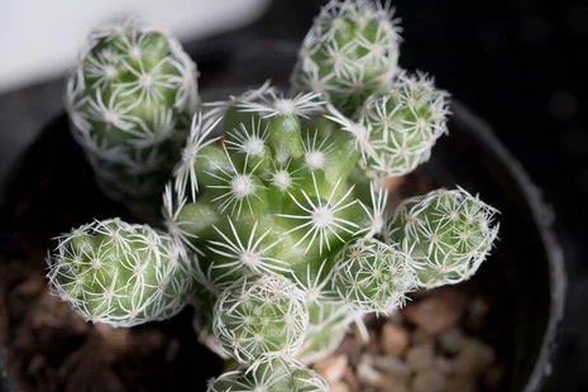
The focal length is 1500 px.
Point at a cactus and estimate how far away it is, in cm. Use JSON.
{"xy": [273, 202], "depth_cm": 18.1}
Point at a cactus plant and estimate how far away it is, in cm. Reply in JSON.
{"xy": [132, 109], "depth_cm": 19.4}
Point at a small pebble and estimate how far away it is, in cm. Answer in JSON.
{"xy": [436, 311], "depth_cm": 22.1}
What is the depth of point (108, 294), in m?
0.177
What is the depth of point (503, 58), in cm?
28.2
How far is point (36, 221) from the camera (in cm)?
22.2
